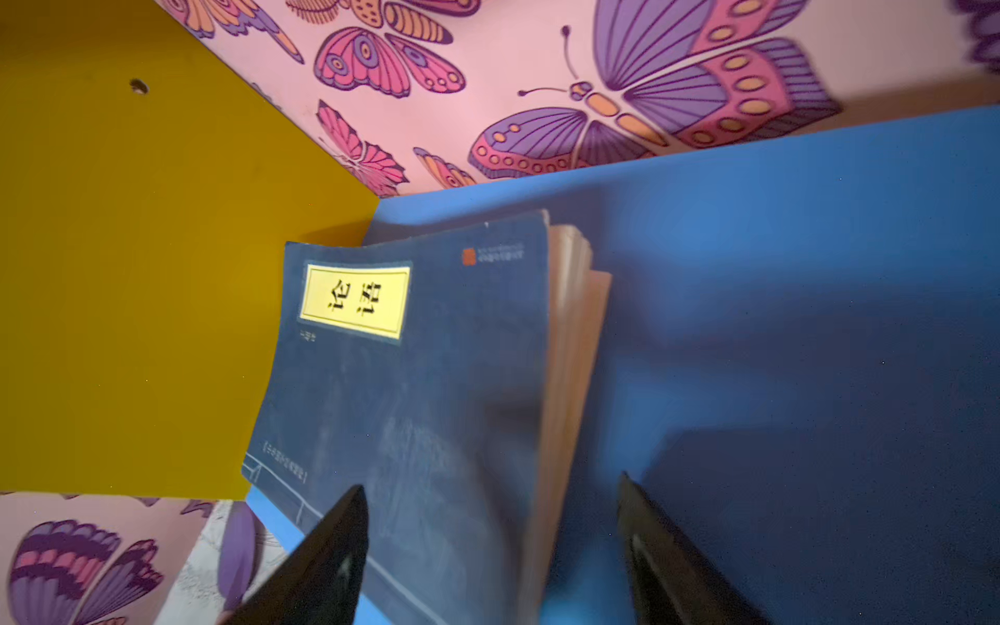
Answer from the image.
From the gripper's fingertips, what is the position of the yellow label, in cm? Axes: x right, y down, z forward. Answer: (-6.7, -5.3, 8.0)
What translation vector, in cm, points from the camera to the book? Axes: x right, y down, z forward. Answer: (-2.0, 1.0, 13.4)
